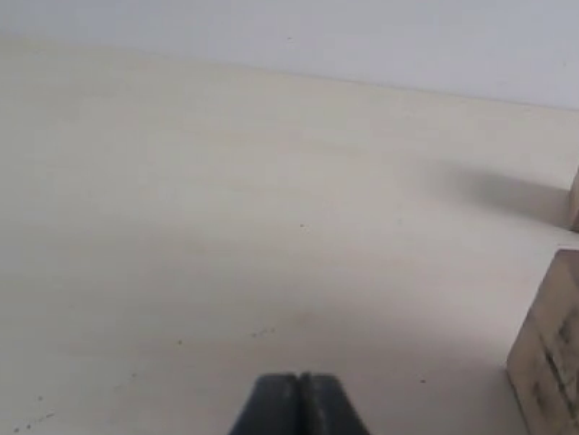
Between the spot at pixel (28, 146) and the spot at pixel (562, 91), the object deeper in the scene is the spot at pixel (562, 91).
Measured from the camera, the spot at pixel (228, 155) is 21 inches away.
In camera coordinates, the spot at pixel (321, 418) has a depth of 4 inches.
